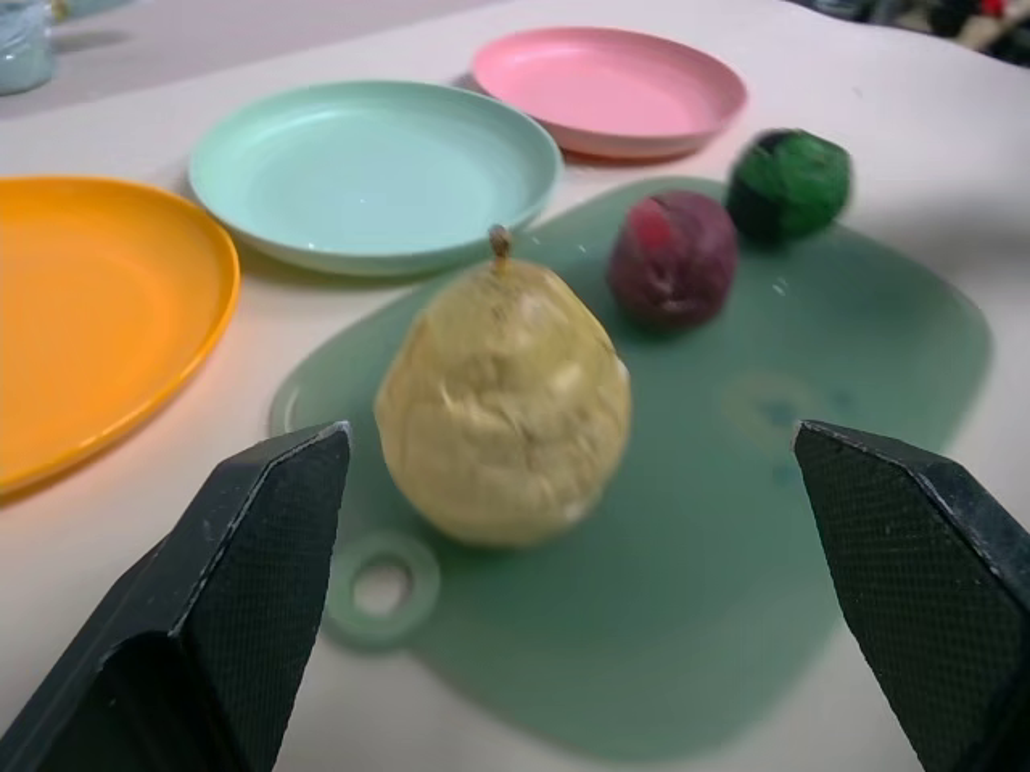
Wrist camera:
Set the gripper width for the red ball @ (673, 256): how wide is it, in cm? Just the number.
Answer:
4.8
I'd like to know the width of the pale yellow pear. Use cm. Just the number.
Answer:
6.9
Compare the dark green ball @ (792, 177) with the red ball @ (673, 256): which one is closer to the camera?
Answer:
red ball
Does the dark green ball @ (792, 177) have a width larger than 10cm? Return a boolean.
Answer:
False
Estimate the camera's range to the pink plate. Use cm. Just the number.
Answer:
47.2
